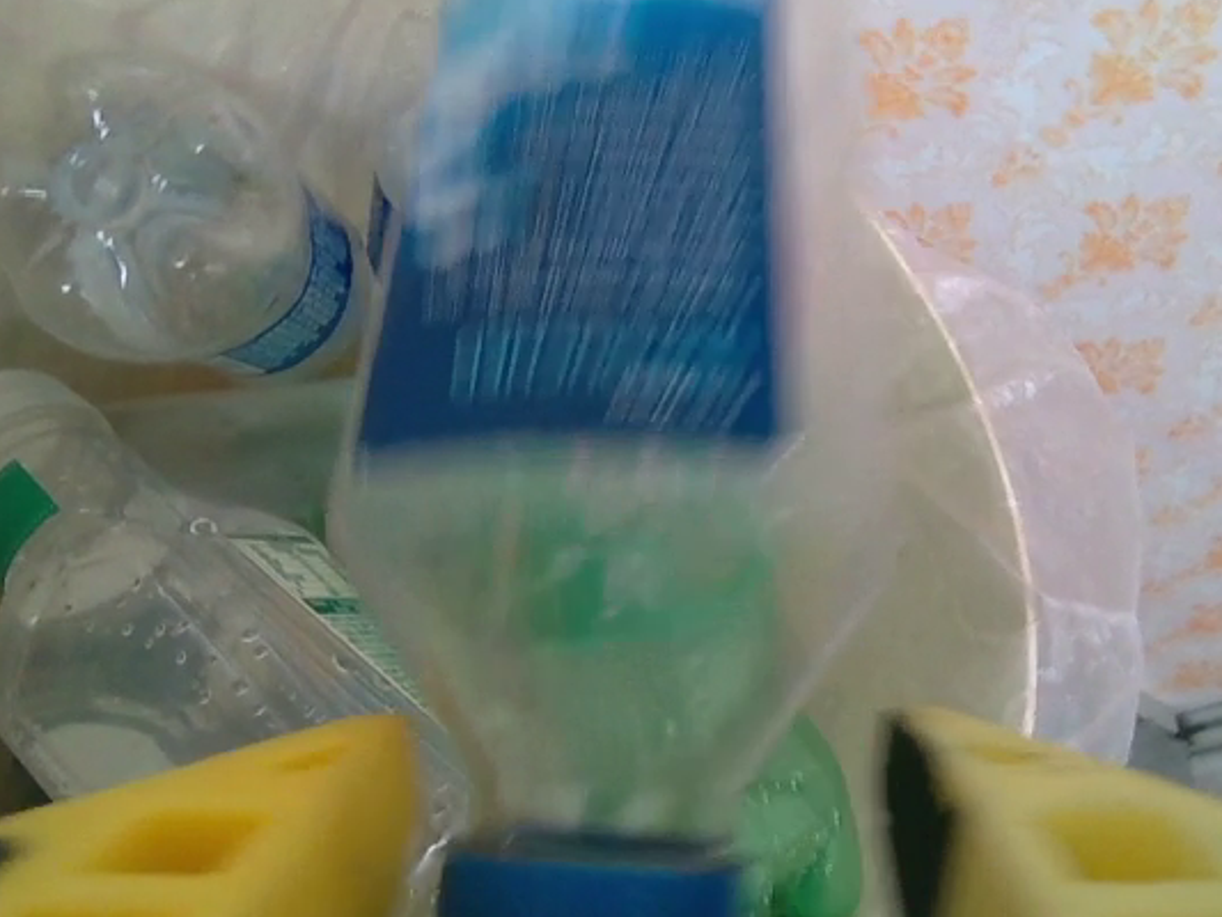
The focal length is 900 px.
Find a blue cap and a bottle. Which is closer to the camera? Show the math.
Blue cap: at (530, 902), depth ≈ 7.9 cm
Bottle: at (168, 237), depth ≈ 18.6 cm
Comparison: 7.9 < 18.6
Closer to the camera: blue cap
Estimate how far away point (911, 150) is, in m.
0.411
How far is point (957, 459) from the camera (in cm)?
24.9
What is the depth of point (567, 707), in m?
0.089
